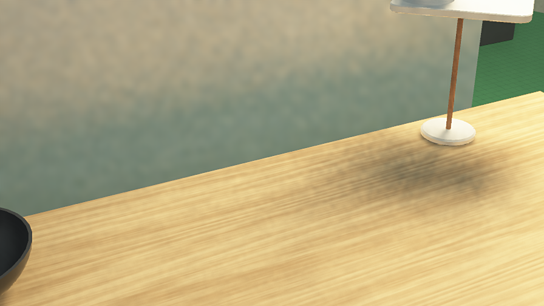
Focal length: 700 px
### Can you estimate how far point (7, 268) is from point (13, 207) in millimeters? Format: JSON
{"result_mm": 241}

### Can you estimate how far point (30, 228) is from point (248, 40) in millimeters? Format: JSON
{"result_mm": 380}

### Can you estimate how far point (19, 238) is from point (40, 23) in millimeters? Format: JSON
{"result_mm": 255}

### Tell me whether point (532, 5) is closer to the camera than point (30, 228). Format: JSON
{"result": false}

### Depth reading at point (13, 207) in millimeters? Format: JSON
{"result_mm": 818}

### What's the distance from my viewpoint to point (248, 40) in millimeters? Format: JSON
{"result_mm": 860}

